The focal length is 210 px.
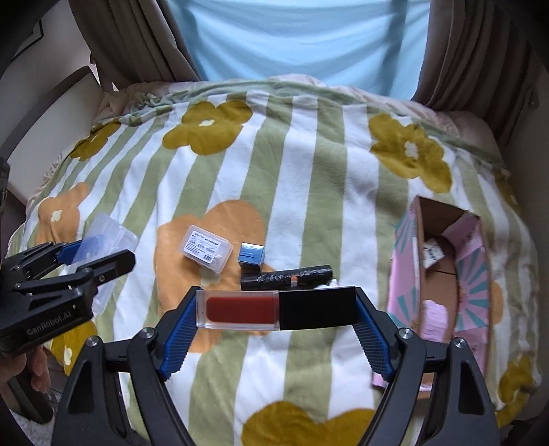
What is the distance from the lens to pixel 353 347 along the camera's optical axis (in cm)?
28.7

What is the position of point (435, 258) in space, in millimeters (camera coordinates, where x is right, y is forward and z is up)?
(304, 309, -47)

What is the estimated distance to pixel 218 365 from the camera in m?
0.269

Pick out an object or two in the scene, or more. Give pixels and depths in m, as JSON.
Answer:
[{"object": "small blue cube box", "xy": [252, 256], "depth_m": 0.338}, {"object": "black wrapped stick", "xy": [286, 276], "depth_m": 0.323}, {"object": "black cap", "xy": [318, 307], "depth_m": 0.096}, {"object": "open pink cardboard box", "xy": [442, 284], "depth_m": 0.305}]

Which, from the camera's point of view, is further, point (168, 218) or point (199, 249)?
point (168, 218)

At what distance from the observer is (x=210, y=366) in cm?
26.6

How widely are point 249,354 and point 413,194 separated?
43.5 cm

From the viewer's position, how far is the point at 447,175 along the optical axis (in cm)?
38.1

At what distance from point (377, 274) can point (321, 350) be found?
0.533 ft

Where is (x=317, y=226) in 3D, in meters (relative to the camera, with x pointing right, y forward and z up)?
(0.079, 0.384, 0.012)

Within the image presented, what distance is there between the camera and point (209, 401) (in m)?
0.224

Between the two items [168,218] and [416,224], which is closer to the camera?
[416,224]

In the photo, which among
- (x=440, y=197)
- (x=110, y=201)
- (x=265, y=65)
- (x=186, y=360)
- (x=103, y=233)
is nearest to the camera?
(x=103, y=233)

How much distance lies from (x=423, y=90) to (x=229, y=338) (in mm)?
1009

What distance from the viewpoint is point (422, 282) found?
0.227 meters

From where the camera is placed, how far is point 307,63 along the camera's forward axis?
0.714 meters

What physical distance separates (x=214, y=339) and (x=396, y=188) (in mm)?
445

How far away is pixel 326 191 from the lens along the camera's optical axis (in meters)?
0.408
